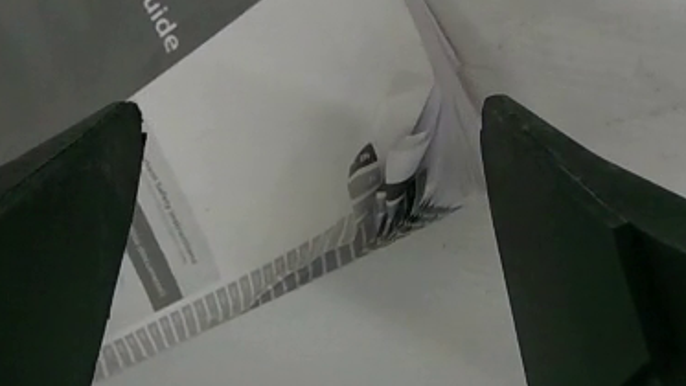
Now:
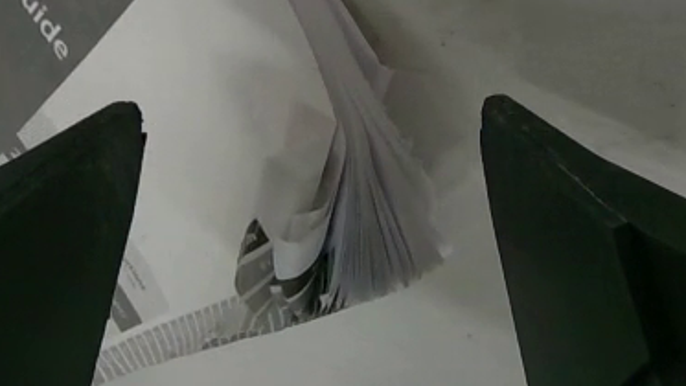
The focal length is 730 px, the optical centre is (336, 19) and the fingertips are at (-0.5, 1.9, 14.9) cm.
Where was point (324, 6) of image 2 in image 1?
[422, 12]
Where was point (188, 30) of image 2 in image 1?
[304, 25]
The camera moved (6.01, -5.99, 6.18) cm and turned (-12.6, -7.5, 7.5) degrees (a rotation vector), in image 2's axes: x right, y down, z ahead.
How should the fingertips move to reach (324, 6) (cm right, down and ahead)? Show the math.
In image 1: (422, 12)
Lens distortion: small
With the camera's turn undone = (422, 12) rotated by (12.6, 7.5, -7.5) degrees = (512, -172)
Disparity in x = 512 - 324 = 188 px
Pixels from centre = 512 - 336 = 176 px
Depth = (focal length · move right - pixels from centre · move ahead) / disparity = (730 · 6.01 - 176 · 6.18) / 188 = (4387.3 - 1087.68) / 188 = 3299.62 / 188 = 17.6 cm
Right of the camera = (x - centre x) · depth / focal length = (324 - 336) · 17.6 / 730 = -0.3 cm
Down from the camera = (y - centre y) · depth / focal length = (6 - 19) · 17.6 / 730 = -0.3 cm
Offset = (right, down, depth) - fingertips = (-0.3, -0.3, 17.6) - (-0.5, 1.9, 14.9) = (0.2, -2.2, 2.7) cm
Is that point where the fingertips would close? no
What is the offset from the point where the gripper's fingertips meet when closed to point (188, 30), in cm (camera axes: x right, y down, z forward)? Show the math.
In image 1: (304, 25)
Lens distortion: small
With the camera's turn undone = (304, 25) rotated by (12.6, 7.5, -7.5) degrees = (391, -140)
Disparity in x = 391 - 188 = 203 px
Pixels from centre = 391 - 336 = 55 px
Depth = (focal length · move right - pixels from centre · move ahead) / disparity = (730 · 6.01 - 55 · 6.18) / 203 = (4387.3 - 339.9) / 203 = 4047.4 / 203 = 19.9 cm
Right of the camera = (x - centre x) · depth / focal length = (188 - 336) · 19.9 / 730 = -4.0 cm
Down from the camera = (y - centre y) · depth / focal length = (30 - 19) · 19.9 / 730 = 0.3 cm
Offset = (right, down, depth) - fingertips = (-4.0, 0.3, 19.9) - (-0.5, 1.9, 14.9) = (-3.5, -1.6, 5.0) cm
Is that point where the fingertips would close? no
